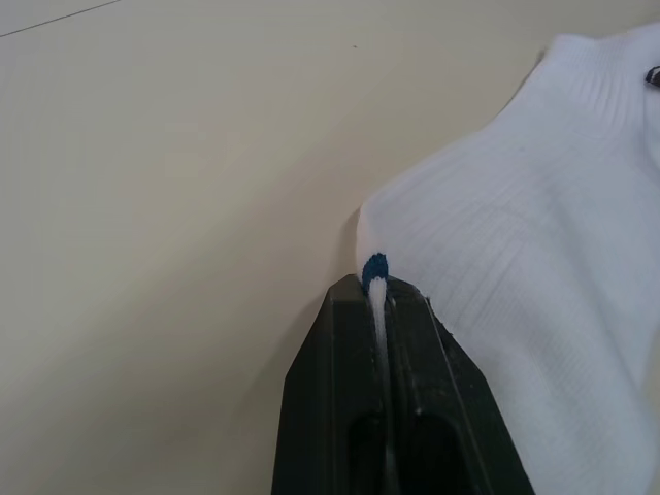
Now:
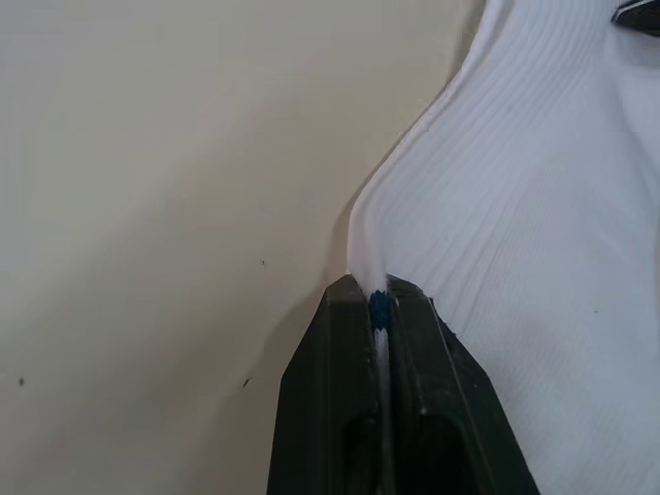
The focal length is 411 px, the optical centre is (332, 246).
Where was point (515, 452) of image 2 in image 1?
on the gripper
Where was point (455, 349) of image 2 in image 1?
on the gripper
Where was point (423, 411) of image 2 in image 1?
on the gripper
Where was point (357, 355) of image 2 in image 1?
on the gripper
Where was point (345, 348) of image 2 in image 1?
on the gripper
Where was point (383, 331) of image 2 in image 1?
on the gripper
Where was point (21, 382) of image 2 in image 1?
out of view
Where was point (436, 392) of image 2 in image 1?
on the gripper
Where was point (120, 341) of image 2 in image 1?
out of view
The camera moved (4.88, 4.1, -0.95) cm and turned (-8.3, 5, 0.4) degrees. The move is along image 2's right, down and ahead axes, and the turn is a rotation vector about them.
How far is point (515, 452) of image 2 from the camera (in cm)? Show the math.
Same point in image 1: it moves with the camera, so can't triangulate
Depth ~ 5.6 cm
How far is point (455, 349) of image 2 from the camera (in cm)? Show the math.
Same point in image 1: it moves with the camera, so can't triangulate
Depth ~ 6.9 cm
